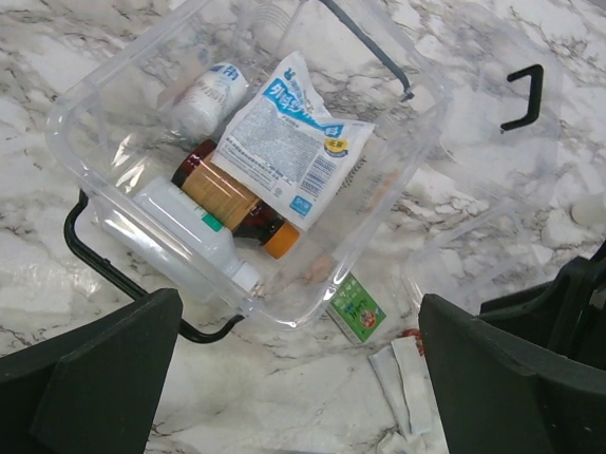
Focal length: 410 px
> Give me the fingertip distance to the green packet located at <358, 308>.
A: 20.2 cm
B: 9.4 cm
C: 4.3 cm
A
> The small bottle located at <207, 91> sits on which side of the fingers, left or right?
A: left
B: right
A
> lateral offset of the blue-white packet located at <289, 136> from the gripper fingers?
1.1 cm to the left
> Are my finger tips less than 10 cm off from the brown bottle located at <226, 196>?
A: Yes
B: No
B
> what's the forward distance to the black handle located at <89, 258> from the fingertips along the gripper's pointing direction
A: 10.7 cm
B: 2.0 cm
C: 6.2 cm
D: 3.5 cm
C
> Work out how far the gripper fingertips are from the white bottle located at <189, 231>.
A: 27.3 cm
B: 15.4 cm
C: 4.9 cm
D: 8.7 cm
B
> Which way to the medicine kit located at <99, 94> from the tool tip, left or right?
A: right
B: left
B
